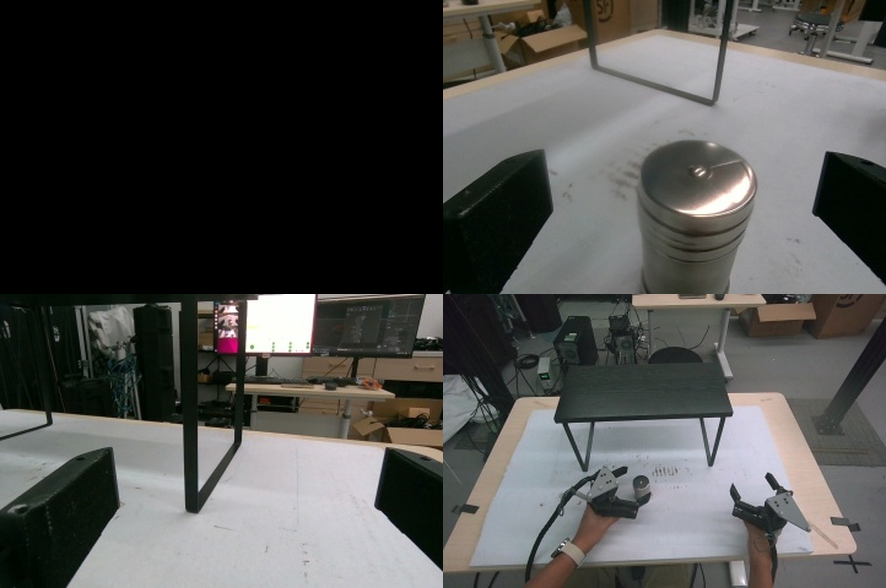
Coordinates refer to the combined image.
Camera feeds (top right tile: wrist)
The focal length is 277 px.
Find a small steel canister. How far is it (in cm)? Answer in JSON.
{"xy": [696, 220], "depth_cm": 8.0}
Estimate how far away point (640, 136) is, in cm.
25.6
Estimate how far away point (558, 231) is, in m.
0.169
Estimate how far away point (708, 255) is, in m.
0.090
